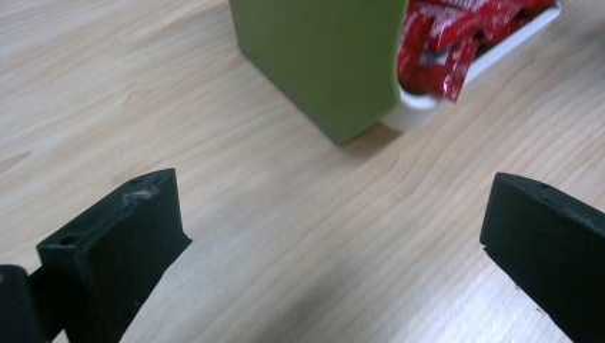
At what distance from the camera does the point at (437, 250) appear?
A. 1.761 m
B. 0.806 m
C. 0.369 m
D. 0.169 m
D
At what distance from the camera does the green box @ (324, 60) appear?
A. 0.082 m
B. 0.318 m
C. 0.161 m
C
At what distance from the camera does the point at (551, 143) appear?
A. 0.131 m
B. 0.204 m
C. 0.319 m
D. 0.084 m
B
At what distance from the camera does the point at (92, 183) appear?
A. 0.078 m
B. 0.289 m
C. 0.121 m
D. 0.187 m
D
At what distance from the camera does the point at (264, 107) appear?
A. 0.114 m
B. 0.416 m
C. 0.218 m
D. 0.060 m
C
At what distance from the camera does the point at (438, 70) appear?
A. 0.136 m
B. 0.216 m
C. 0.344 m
A
